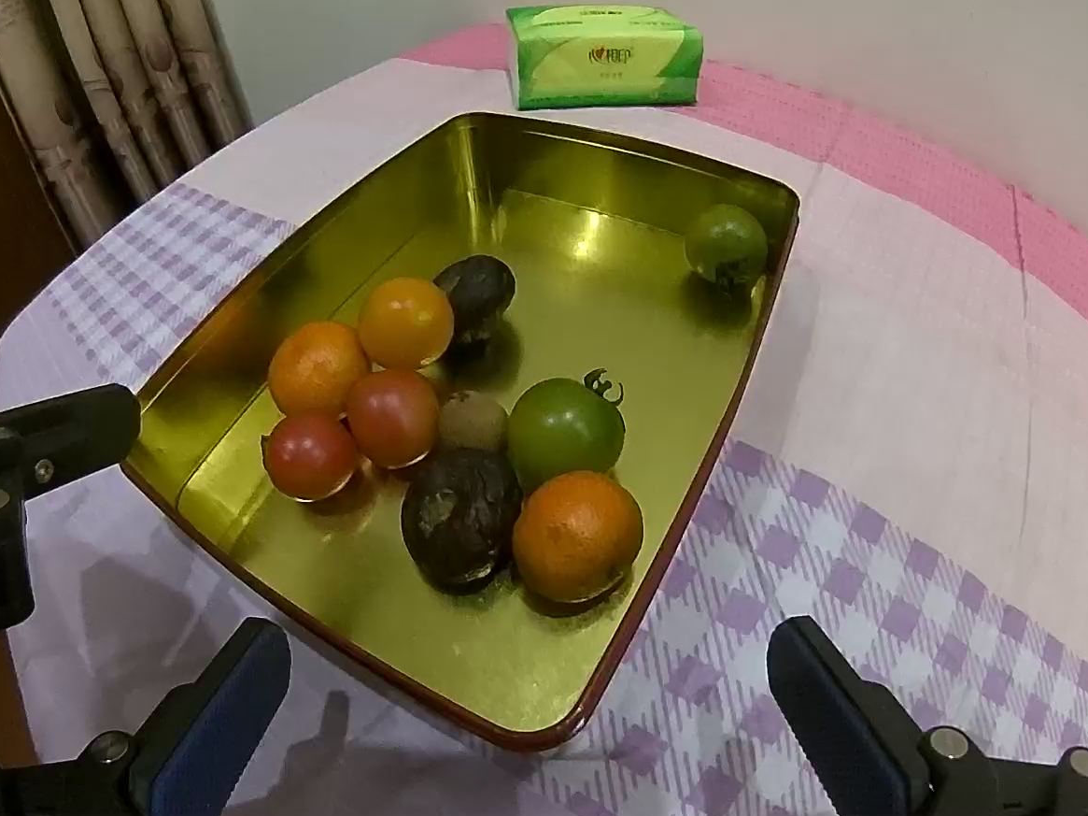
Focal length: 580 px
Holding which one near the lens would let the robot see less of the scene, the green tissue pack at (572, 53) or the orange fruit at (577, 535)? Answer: The green tissue pack.
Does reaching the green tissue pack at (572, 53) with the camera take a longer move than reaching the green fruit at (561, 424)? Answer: Yes.
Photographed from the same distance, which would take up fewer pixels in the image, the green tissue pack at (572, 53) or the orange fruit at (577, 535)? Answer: The orange fruit.
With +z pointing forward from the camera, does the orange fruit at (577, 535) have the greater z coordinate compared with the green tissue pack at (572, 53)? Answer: No.
